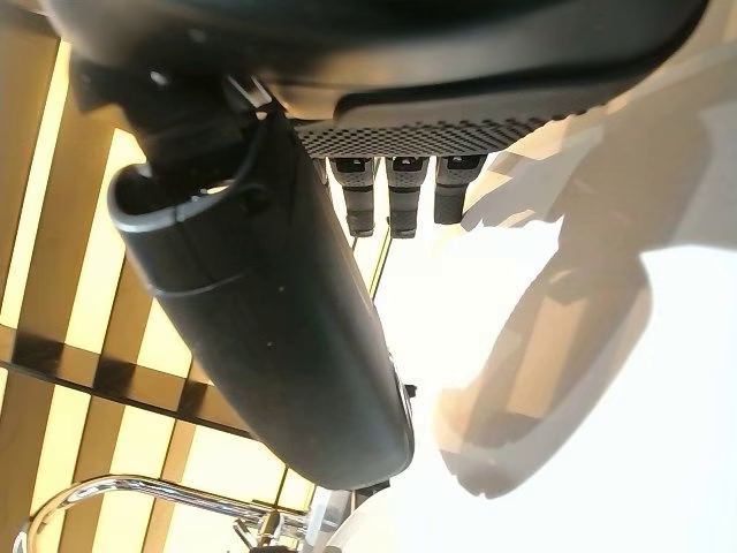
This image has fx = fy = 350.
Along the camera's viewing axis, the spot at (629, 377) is 8.4 cm out.
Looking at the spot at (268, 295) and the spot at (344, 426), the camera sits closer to the spot at (268, 295).
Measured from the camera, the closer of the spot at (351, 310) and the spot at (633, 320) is the spot at (351, 310).
